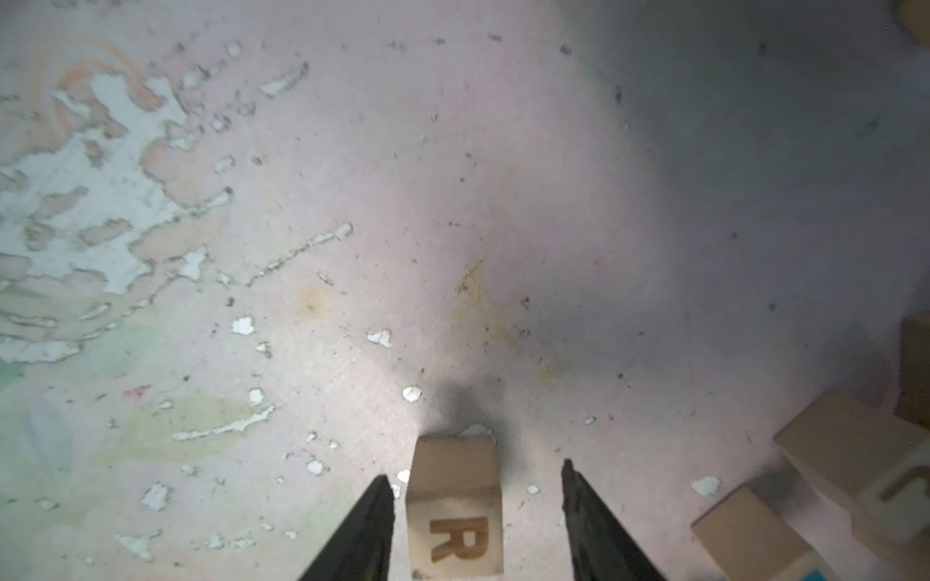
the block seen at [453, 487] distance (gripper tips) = 0.9 cm
